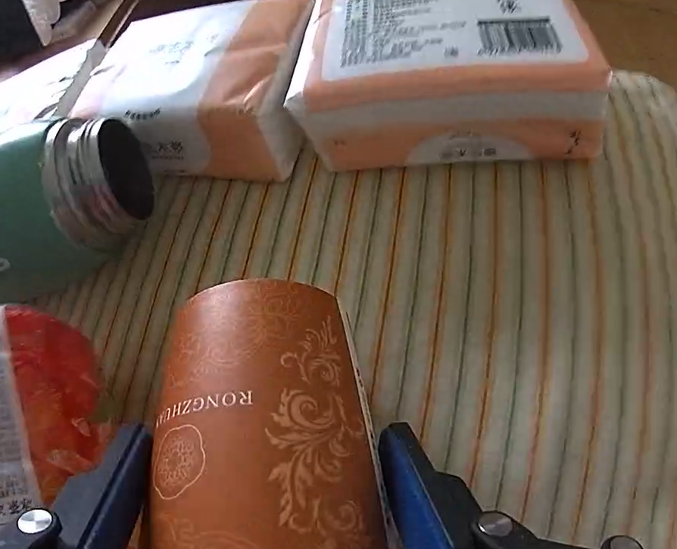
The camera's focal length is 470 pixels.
In the real scene, the point at (262,194) and the point at (477,221) are separated by 8.8 centimeters, point to point.
Between the point at (477,221) and the point at (178,211), the one lying at greater depth is the point at (178,211).
The point at (185,395) is at a depth of 10.2 centimeters.
